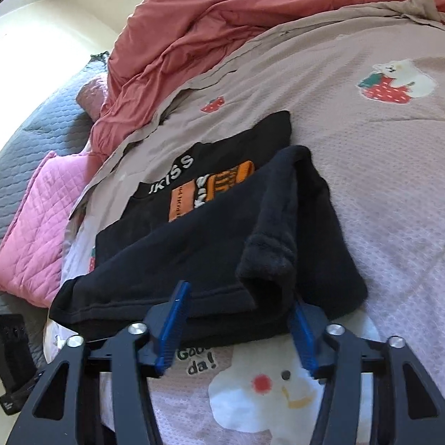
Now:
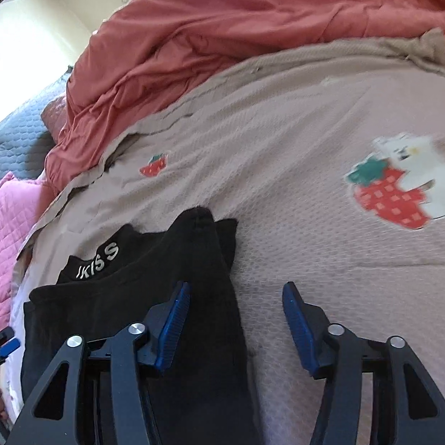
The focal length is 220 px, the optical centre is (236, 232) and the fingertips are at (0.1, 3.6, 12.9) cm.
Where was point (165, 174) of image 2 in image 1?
[225, 106]
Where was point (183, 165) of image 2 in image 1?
[240, 98]
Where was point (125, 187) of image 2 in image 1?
[188, 124]
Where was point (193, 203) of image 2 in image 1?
[253, 117]
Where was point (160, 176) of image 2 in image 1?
[221, 109]
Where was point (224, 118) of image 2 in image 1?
[264, 68]
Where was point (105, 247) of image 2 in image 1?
[180, 158]
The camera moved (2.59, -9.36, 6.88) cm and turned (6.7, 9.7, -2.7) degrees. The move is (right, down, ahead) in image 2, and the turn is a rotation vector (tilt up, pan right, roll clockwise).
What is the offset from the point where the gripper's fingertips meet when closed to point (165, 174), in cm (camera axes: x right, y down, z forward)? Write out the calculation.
Same point in image 1: (225, 106)
Lens distortion: too large to triangulate
Depth by eye ≈ 26.1 cm
Right of the camera ≈ -8.9 cm
Down from the camera ≈ -7.3 cm
Offset = (right, down, depth) - fingertips = (-8.9, -7.3, 26.1) - (0.1, 3.6, 12.9) = (-9.0, -10.9, 13.2) cm
Is that point where the fingertips would close? no
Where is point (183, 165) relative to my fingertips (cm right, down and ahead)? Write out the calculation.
Same point in image 1: (240, 98)
Lens distortion: too large to triangulate
Depth by eye ≈ 25.2 cm
Right of the camera ≈ -6.3 cm
Down from the camera ≈ -8.1 cm
Offset = (right, down, depth) - fingertips = (-6.3, -8.1, 25.2) - (0.1, 3.6, 12.9) = (-6.4, -11.7, 12.3) cm
Is that point where the fingertips would close? no
